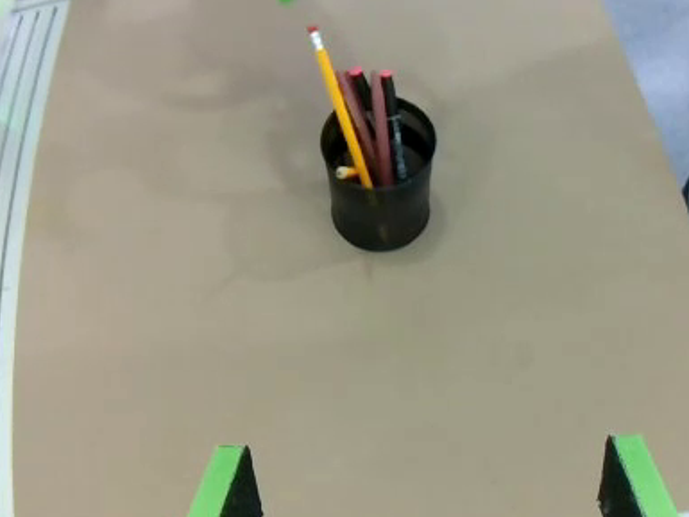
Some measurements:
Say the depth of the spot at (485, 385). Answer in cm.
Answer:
47.3
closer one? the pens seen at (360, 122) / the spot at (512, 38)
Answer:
pens seen at (360, 122)
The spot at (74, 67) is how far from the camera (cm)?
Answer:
64.3
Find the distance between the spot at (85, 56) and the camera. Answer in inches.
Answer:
25.5
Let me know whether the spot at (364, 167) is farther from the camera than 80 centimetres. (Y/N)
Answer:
N
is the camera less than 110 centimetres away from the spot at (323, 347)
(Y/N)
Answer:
Y
